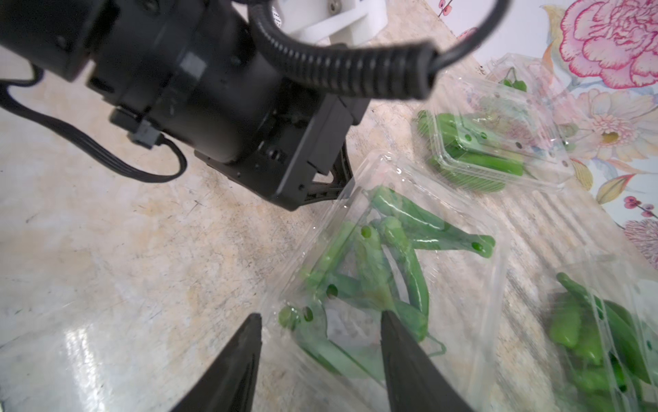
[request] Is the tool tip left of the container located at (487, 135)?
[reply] yes
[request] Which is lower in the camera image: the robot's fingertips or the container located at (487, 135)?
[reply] the robot's fingertips
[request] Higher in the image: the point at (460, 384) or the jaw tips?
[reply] the jaw tips
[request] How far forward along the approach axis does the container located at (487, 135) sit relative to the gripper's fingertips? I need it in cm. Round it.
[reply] 23 cm
